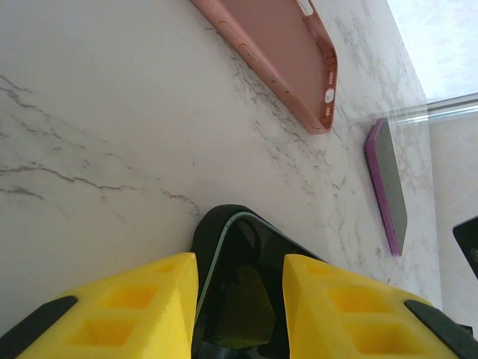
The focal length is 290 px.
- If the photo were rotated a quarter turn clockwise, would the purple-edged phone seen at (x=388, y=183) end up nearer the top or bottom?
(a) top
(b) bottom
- b
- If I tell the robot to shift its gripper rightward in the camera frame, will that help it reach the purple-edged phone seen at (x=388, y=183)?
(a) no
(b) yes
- b
